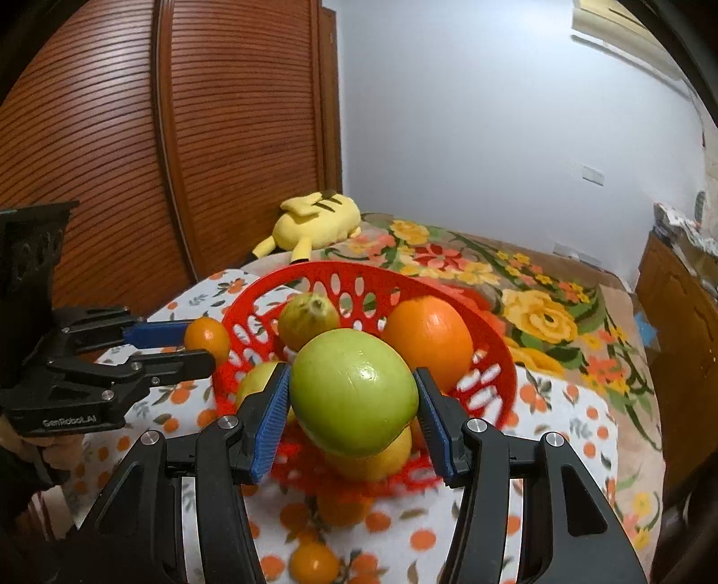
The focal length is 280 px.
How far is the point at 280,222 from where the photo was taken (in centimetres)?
97.4

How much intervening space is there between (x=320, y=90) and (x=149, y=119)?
746 mm

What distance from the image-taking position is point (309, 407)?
0.094m

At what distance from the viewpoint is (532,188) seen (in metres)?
1.480

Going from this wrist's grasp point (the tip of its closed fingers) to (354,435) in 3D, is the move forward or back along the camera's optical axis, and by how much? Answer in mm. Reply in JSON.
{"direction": "back", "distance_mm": 44}

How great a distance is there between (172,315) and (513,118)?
2.016 metres

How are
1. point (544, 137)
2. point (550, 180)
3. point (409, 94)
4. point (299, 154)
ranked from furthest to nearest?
point (409, 94) > point (550, 180) > point (544, 137) > point (299, 154)

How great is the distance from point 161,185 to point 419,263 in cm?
96.2

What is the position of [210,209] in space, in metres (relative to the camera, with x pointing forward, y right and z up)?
(0.781, -0.457, 0.287)

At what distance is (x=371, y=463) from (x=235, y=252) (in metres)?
0.938

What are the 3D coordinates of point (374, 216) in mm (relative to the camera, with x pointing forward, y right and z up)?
(1351, 116, 412)

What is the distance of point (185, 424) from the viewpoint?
0.238m

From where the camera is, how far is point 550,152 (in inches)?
49.91

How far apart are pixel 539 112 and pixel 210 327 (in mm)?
2036

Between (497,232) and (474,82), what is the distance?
1.111 meters

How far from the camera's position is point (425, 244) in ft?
3.884

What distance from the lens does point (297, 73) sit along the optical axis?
32.99 inches

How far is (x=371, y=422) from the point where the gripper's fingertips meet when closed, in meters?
0.044

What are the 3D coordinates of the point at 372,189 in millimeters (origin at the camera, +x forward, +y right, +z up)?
(2167, 177, 900)

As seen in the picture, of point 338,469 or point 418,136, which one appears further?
point 418,136

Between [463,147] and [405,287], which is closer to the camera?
[405,287]

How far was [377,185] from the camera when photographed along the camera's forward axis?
6.976 ft

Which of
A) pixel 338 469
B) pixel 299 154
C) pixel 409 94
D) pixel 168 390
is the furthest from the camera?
pixel 409 94

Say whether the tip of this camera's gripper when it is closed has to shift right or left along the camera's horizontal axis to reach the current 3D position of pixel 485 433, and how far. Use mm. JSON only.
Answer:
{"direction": "right", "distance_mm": 40}

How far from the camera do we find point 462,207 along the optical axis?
1.850m

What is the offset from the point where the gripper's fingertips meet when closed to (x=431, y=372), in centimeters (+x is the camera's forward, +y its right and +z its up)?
(6.7, 5.9, -1.9)

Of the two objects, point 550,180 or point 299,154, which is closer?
point 299,154
